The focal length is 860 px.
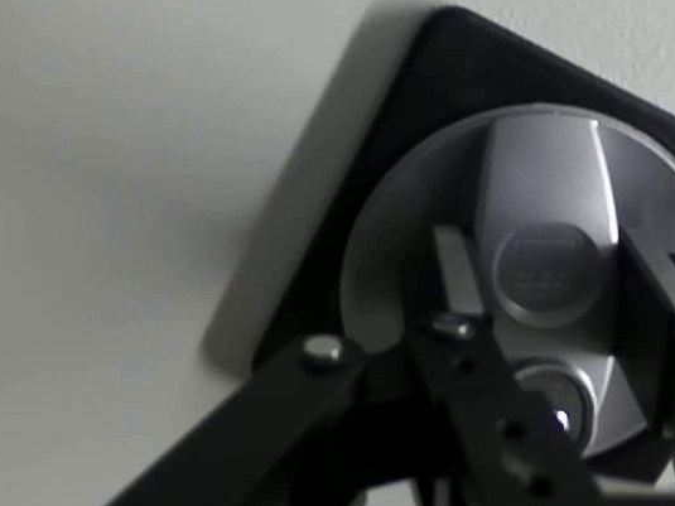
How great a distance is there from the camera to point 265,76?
6.30 inches

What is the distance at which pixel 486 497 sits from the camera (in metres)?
0.086

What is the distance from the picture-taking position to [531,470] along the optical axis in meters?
0.091

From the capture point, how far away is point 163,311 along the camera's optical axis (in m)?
0.176

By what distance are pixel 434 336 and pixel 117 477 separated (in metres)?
0.095

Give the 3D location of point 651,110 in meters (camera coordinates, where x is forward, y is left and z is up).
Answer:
(0.156, -0.058, 0.026)

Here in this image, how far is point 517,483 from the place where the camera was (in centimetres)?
8.9

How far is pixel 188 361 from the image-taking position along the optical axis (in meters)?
0.179

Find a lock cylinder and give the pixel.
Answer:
(562,395)

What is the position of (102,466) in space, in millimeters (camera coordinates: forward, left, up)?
(188, 49, -44)

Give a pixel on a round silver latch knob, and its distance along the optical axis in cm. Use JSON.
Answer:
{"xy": [549, 160], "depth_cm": 15.5}

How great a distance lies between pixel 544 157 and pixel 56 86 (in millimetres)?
92

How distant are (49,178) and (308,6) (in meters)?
0.060

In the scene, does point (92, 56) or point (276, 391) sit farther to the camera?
point (92, 56)

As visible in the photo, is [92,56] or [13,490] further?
[13,490]

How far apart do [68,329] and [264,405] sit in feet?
0.267

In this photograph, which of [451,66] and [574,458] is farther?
[451,66]

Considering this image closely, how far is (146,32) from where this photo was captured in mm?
159

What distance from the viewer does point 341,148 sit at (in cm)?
16.4
